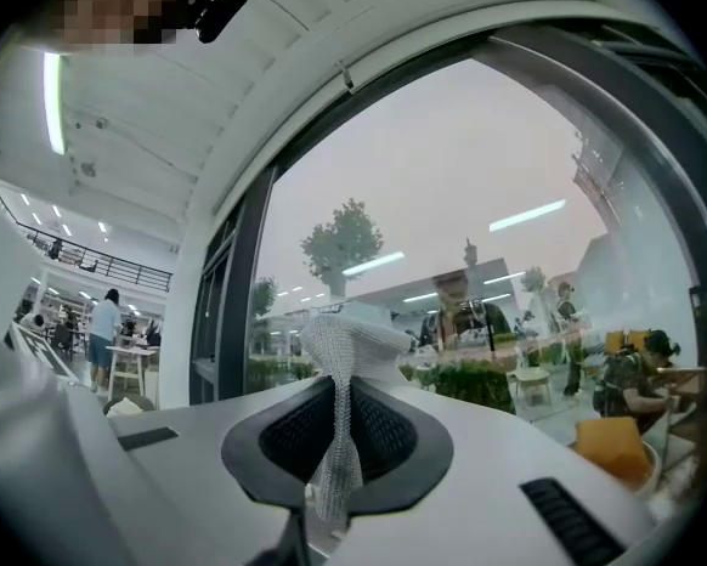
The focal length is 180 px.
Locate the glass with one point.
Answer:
[473,192]

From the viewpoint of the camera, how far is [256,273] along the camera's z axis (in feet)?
3.026

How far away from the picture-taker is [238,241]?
872 millimetres

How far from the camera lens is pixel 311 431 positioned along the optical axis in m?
0.077

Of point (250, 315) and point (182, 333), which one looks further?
point (182, 333)

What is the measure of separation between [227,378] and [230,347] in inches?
5.43

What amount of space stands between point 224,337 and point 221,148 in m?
1.474

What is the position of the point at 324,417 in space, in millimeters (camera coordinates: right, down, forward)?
(-14, 69, 81)

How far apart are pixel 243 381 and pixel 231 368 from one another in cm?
8.8

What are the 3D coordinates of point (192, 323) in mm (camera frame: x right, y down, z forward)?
(-1352, 342, 1215)

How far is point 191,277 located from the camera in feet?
4.299

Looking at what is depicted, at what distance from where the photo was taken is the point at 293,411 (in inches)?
2.78

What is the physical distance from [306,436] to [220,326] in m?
0.862

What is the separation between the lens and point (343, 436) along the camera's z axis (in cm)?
8.1

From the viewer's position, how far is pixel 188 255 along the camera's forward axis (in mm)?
1332

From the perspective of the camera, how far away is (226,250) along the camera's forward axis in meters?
1.030

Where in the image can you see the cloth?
[354, 335]
